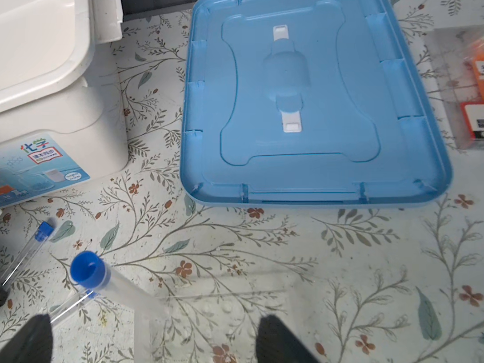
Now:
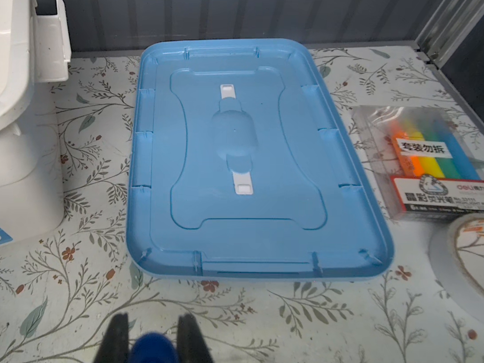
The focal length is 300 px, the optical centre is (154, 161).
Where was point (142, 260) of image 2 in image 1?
[194, 192]
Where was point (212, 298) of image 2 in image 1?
[257, 223]
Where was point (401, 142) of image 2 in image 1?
[481, 65]
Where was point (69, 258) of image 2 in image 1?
[134, 192]
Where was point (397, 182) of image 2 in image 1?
[468, 109]
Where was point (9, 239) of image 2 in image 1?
[87, 177]
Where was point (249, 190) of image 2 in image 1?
[297, 127]
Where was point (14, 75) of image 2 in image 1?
[79, 39]
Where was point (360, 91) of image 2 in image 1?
[440, 13]
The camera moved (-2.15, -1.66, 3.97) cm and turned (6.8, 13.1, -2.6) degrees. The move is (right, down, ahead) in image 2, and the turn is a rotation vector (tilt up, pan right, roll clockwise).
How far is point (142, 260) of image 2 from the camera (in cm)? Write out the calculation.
Match in image 1: (194, 192)
Lens distortion: small, but non-square pixels can throw off triangulation
Depth by eye: about 28.1 cm
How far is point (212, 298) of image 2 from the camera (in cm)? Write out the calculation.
Match in image 1: (257, 223)
Lens distortion: small, but non-square pixels can throw off triangulation
Depth by eye: about 26.5 cm
